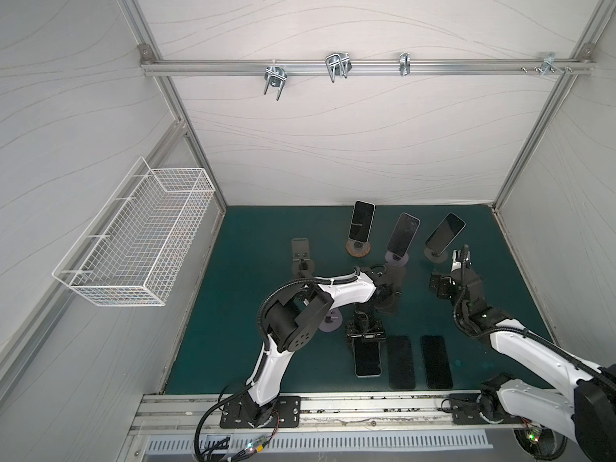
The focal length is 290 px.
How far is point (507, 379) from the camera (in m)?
0.67
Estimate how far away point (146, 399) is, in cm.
78.1
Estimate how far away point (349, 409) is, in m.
0.77
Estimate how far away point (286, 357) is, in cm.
57.5
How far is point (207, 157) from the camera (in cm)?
108.7
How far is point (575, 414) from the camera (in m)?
0.48
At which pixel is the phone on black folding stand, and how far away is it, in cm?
(438, 369), 82.2 cm
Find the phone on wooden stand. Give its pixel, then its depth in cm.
(365, 210), 100.8 cm
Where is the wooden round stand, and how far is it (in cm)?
(358, 249), 110.0 cm
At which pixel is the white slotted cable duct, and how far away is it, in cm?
(465, 441), 71.4 cm
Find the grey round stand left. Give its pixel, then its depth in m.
(302, 267), 1.058 m
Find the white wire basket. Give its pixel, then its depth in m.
(133, 256), 0.691 m
